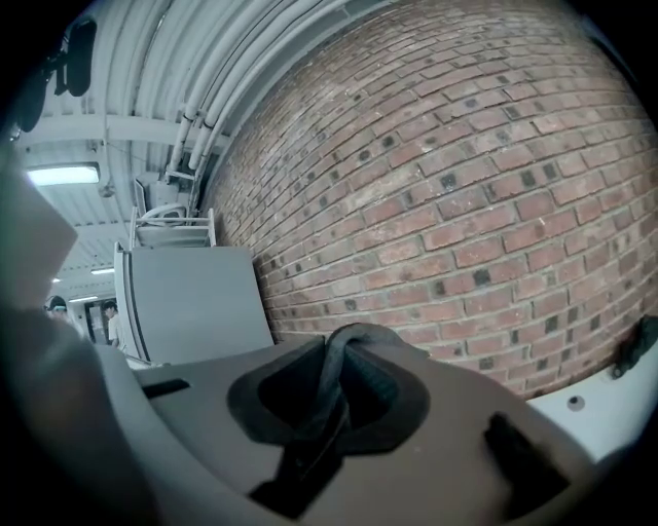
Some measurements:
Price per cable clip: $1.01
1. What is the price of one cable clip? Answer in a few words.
$1.01 per clip
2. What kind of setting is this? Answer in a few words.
Indoors, an industrial-looking room
3. Range to the spot at [400, 217]?
Roughly 37.0 centimetres
4. Is it the case that the spot near [331, 396] is closer to the camera than the spot at [208, 157]? (Y/N)
Y
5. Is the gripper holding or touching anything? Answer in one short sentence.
It's not clear from the photo whether the gripper is holding or touching anything.
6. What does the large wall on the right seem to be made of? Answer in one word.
Brick
